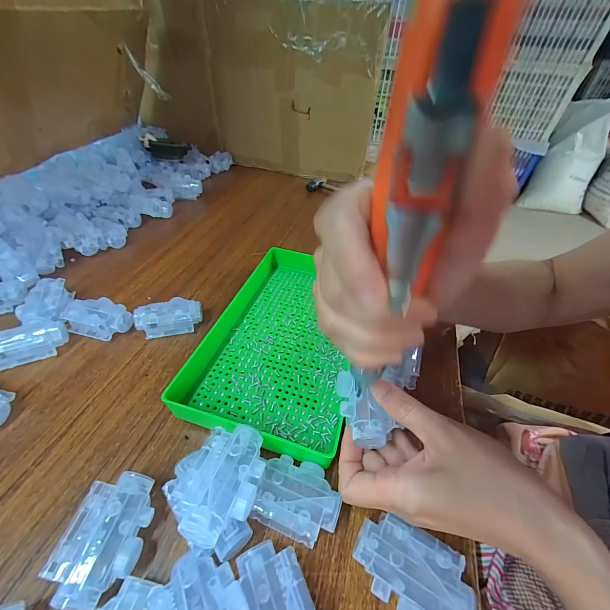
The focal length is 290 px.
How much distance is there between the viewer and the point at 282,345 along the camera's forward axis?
1.041ft

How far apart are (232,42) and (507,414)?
0.811 metres

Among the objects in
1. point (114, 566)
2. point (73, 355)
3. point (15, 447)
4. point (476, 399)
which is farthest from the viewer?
point (476, 399)

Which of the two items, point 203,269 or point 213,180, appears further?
point 213,180

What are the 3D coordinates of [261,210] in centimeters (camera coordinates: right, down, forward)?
(-8.4, -18.2, 56.3)

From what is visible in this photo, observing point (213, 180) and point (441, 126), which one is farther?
point (213, 180)

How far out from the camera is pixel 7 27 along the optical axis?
1.122ft

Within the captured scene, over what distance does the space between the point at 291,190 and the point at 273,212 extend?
0.106 m

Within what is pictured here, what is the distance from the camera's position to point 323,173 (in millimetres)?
658

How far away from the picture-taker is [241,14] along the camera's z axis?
50.6 centimetres

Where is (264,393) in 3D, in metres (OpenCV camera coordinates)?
(-0.038, 0.083, 0.275)

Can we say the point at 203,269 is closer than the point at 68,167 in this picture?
Yes

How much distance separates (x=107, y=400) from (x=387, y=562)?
0.871ft

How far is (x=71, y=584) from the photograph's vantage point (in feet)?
0.548

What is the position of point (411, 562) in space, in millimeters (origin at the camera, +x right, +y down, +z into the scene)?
(66, 160, 181)

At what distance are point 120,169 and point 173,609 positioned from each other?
656 mm

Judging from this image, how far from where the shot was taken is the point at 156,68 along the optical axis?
62.2 cm

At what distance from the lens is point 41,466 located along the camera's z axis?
23.3 cm

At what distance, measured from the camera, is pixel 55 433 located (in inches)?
9.91

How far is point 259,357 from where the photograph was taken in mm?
305

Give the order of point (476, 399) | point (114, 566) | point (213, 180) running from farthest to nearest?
point (213, 180) → point (476, 399) → point (114, 566)

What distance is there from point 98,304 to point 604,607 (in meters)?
0.450

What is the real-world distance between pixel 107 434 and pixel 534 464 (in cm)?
44.7
